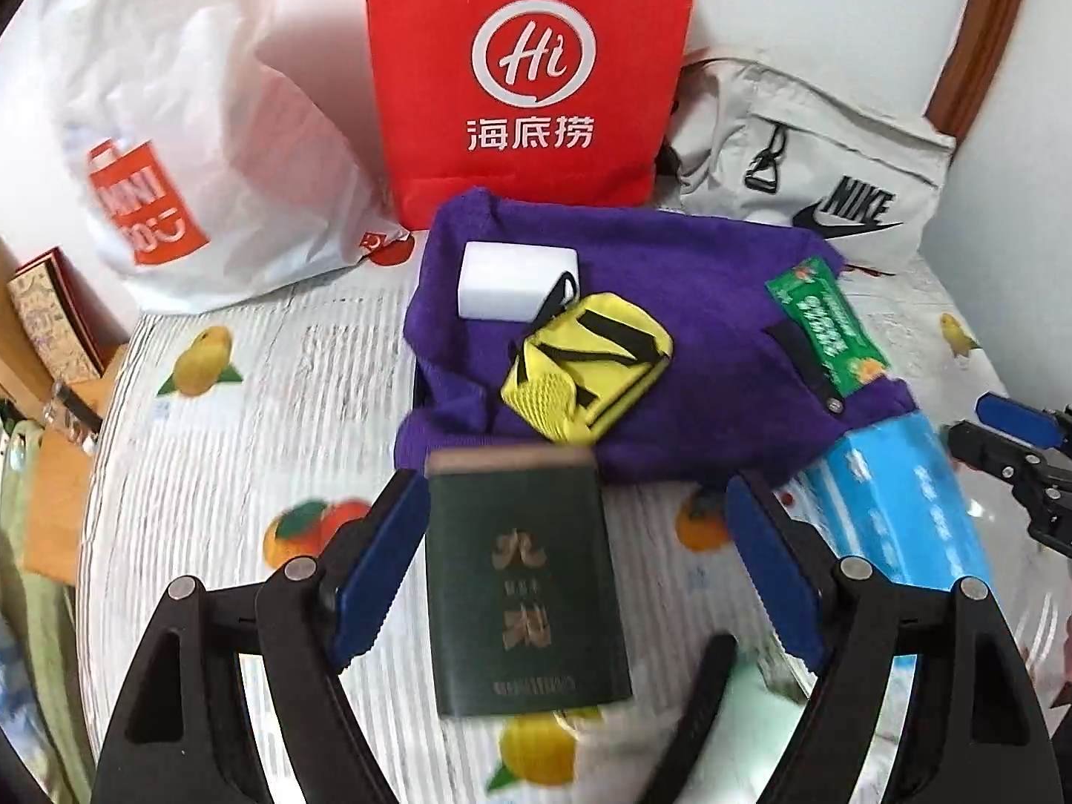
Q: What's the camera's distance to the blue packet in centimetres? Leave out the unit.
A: 20.6
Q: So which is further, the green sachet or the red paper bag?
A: green sachet
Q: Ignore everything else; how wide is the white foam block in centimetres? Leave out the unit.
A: 5.6
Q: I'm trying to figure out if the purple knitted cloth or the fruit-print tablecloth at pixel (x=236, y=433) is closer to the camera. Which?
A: fruit-print tablecloth
